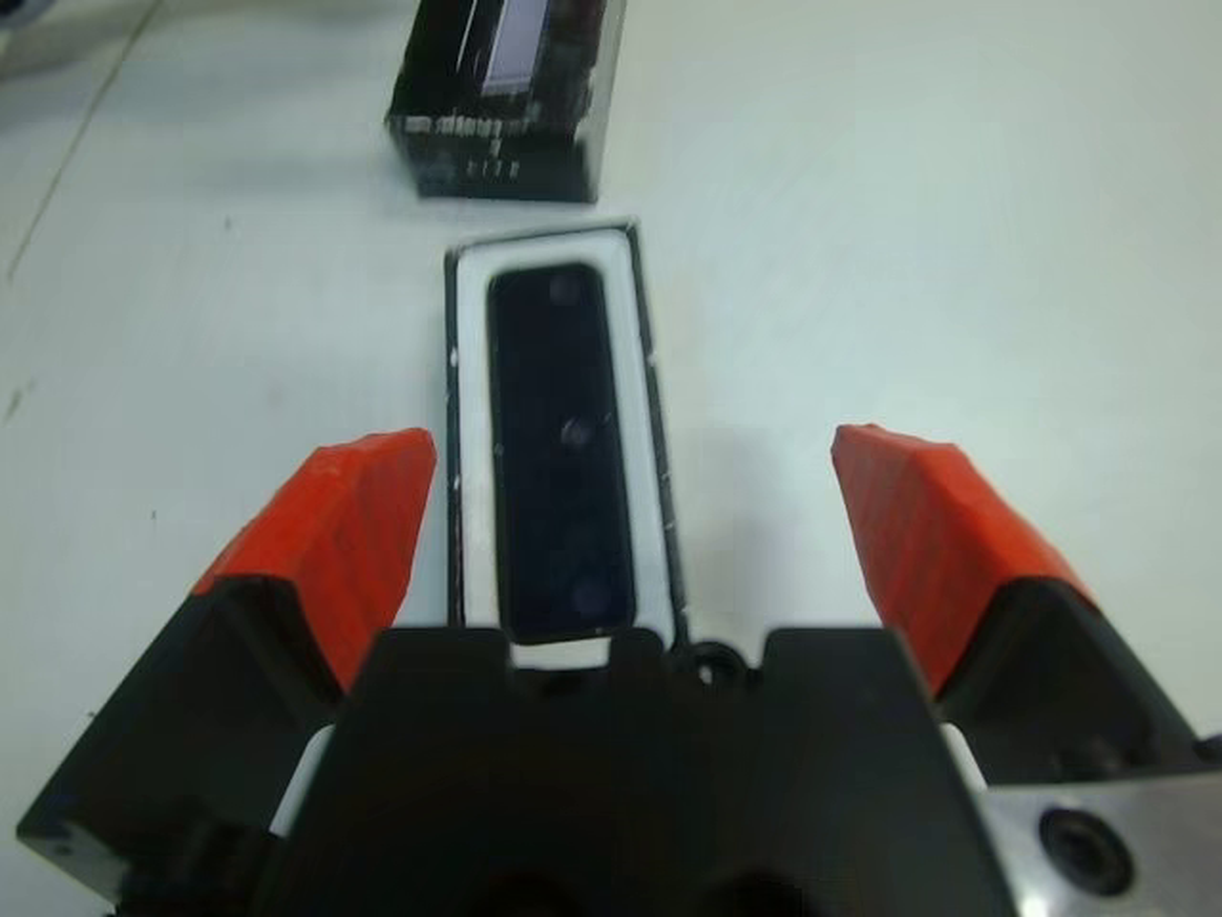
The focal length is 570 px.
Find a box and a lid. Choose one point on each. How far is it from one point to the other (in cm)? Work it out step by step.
Box: pixel (459, 438), depth ≈ 12.6 cm
Lid: pixel (510, 98), depth ≈ 14.3 cm
Offset across the image ≈ 8.8 cm
Depth offset = 14.3 - 12.6 = 1.7 cm
Straight-line distance = √(offset across the image² + depth offset²) = √(8.8² + 1.7²) = 9.0 cm
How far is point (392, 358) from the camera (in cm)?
15.4
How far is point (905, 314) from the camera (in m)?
0.152
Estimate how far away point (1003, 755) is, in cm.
7.7
